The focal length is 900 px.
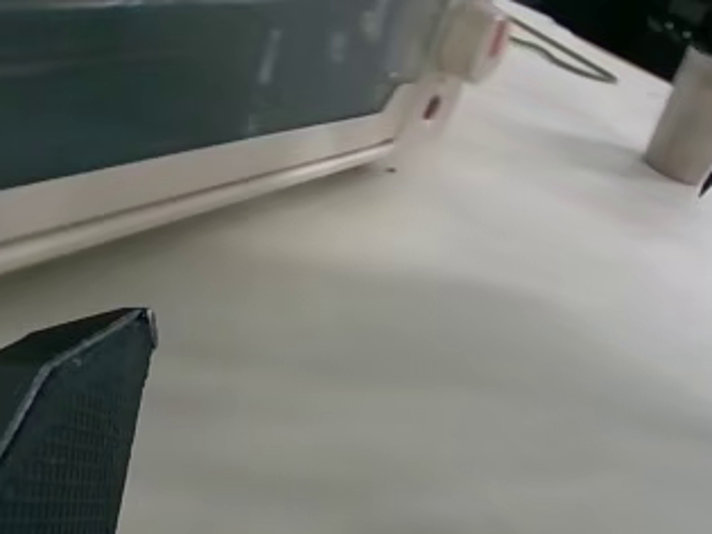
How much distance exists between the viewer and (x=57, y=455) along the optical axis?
0.075 meters

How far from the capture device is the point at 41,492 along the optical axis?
7.1cm

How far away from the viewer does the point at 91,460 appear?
8.3 cm

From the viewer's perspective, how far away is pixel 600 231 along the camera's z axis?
485mm

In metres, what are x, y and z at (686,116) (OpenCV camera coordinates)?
(0.209, -0.095, 0.557)

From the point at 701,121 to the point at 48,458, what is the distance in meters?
0.545

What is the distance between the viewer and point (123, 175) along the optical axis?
29.7 centimetres

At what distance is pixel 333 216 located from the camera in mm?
411

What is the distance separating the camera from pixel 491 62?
0.432 metres

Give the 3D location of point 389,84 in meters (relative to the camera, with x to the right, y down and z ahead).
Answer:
(0.016, -0.084, 0.416)

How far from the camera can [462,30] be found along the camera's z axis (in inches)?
16.30

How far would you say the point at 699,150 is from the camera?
22.25 inches

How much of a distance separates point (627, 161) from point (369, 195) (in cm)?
24.1

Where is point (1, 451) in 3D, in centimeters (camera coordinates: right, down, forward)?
(-2.6, 1.4, 6.7)

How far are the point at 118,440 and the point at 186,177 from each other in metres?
0.241
